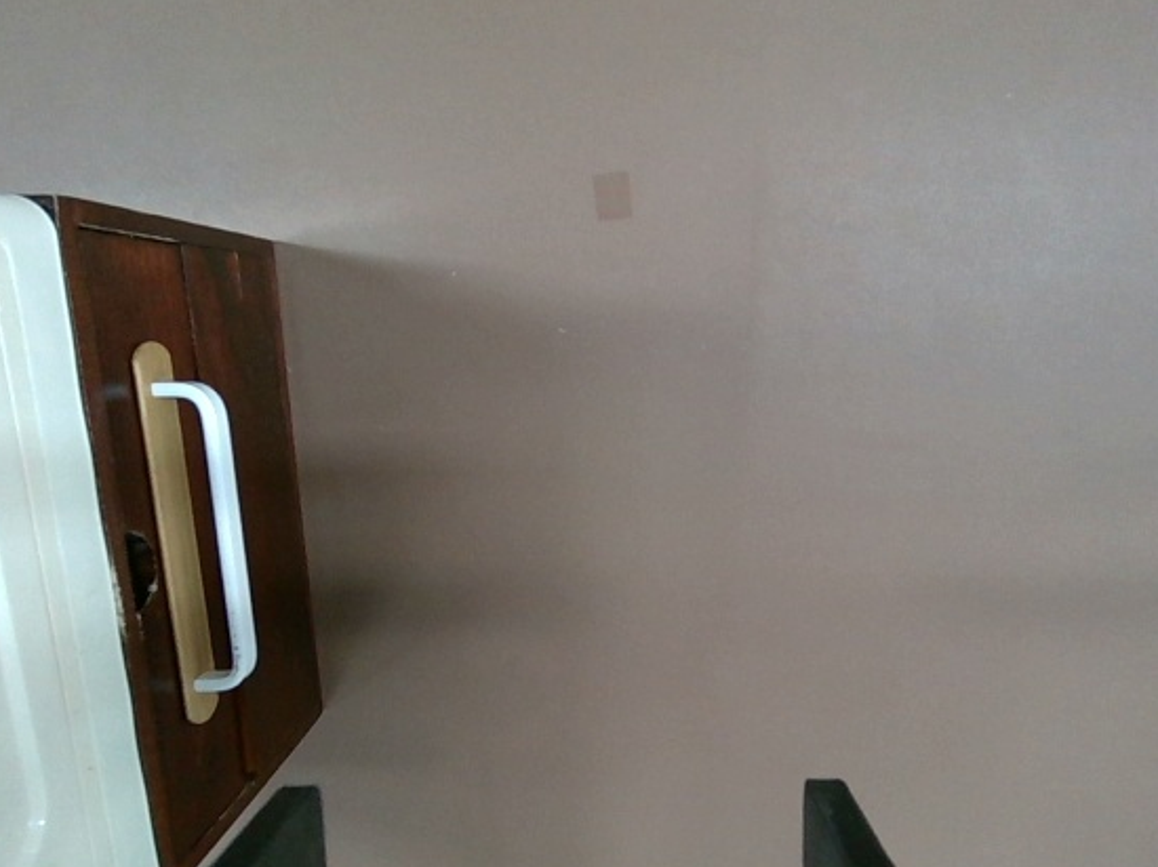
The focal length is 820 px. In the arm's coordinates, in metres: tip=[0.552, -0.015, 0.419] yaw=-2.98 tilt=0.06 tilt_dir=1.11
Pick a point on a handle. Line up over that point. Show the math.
Handle: pixel (228, 533)
Going straight down, the gripper lands at: (619, 443)
Error right in the picture ≈ -0.211 m
Error up in the picture ≈ -0.028 m
Picture right, in the arm's axes = (cos(yaw), sin(yaw)) = (cos(-2.98), sin(-2.98)) = (-0.987, -0.161)
Picture up, in the arm's axes = (-sin(yaw), cos(yaw)) = (0.161, -0.987)
Move = error right · picture right + error up · picture up = -0.211 · (-0.987, -0.161) + (-0.028) · (0.161, -0.987) = (0.204, 0.062) m
New position = tip + move = (0.552, -0.015) + (0.204, 0.062) = (0.756, 0.047) m
Length of the move = √(0.204² + 0.062²) = 0.213 m
Lined up already (within 0.02 m)? 0.213 ≥ 0.02, so no
